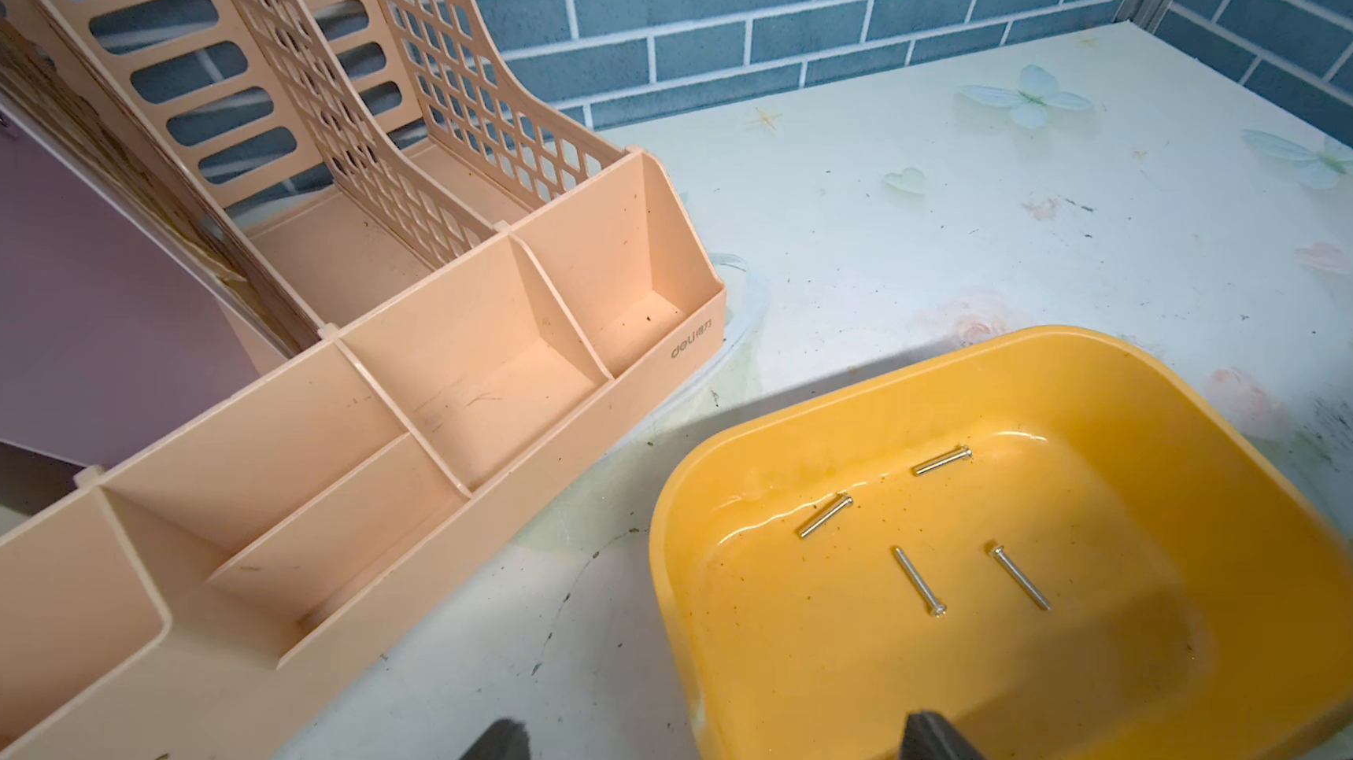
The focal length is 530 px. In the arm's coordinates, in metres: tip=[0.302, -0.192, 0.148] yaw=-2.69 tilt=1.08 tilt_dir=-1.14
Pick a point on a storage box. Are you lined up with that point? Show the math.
Storage box: pixel (1287, 573)
Going straight down, the gripper lands at: (708, 756)
Gap right in the picture ≈ 0.226 m
Gap up in the picture ≈ 0.057 m
Picture right, in the arm's axes = (cos(yaw), sin(yaw)) = (cos(-2.69), sin(-2.69)) = (-0.900, -0.436)
Picture up, in the arm's axes = (-sin(yaw), cos(yaw)) = (0.436, -0.900)
Move = gap right * picture right + gap up * picture up = 0.226 * (-0.900, -0.436) + 0.057 * (0.436, -0.900) = (-0.179, -0.150) m
Target = tip + move = (0.302, -0.192) + (-0.179, -0.150) = (0.123, -0.342) m
Distance to move = sqrt((-0.179)^2 + (-0.150)^2) = 0.234 m
Lined up (within 0.02 m)? 0.234 >= 0.02, so no
